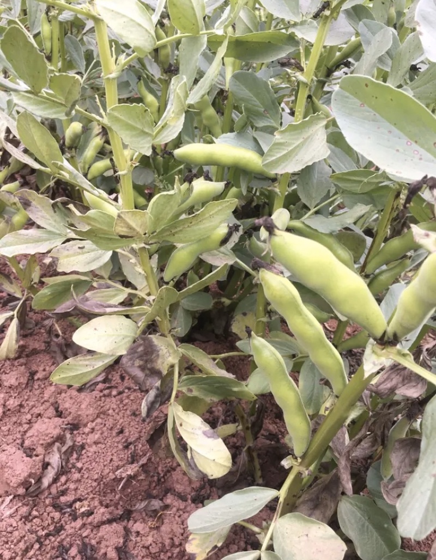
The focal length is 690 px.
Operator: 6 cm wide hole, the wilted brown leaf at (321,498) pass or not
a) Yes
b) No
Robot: a
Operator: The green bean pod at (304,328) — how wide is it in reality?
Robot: 1.9 cm
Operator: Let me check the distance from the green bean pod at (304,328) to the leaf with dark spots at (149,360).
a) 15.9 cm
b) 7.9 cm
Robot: a
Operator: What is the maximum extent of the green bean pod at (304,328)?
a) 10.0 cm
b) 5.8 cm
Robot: a
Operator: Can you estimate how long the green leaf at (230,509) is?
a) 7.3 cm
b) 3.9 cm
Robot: a
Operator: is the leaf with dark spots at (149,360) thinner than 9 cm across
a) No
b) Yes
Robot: b
